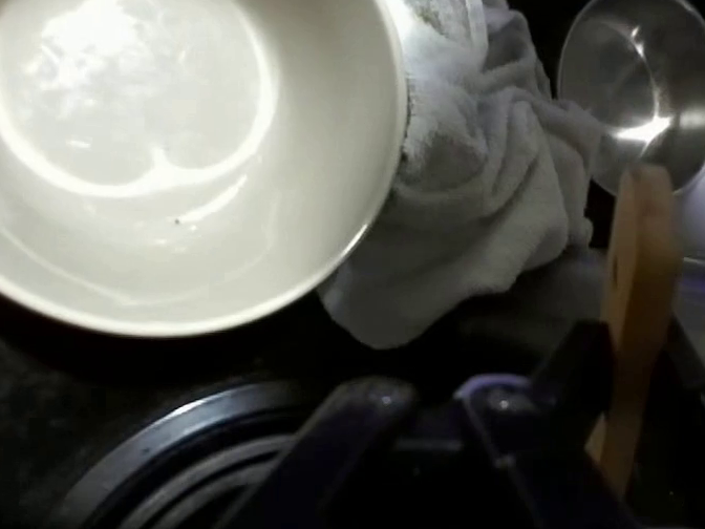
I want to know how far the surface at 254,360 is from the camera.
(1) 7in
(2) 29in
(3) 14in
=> 3
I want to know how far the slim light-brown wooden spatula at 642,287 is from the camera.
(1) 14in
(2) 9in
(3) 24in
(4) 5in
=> 4
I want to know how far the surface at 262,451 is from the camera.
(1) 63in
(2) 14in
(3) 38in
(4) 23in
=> 2
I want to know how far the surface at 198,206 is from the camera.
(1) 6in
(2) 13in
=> 2
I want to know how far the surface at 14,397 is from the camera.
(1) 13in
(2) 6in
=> 1
